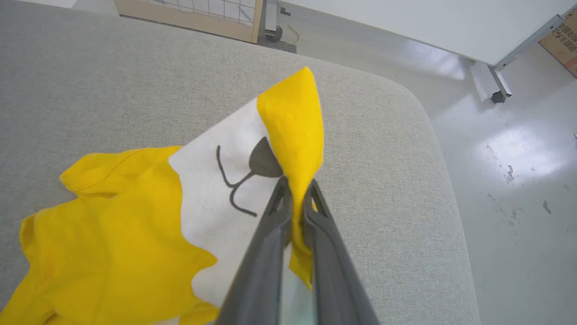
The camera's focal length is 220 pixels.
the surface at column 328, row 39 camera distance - 960 mm
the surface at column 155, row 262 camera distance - 127 mm
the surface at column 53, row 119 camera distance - 200 mm
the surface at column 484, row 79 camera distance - 1126 mm
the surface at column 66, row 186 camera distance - 173 mm
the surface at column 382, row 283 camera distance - 223 mm
